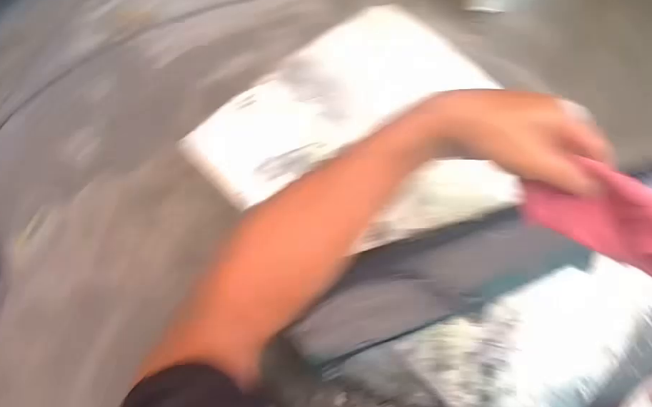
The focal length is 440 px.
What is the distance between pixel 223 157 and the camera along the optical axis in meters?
0.59

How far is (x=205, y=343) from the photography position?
10.07 inches

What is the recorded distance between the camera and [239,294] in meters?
0.29

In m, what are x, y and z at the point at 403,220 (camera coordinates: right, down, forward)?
(0.100, 0.021, 0.562)

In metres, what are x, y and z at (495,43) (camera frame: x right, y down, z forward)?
(0.398, -0.400, 0.955)

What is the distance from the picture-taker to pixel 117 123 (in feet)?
2.91

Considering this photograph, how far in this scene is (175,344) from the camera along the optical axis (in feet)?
0.84

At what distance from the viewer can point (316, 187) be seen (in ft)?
0.95

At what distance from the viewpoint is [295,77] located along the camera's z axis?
645 mm

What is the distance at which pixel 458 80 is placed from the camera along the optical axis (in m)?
0.58

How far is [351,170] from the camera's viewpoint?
0.942ft
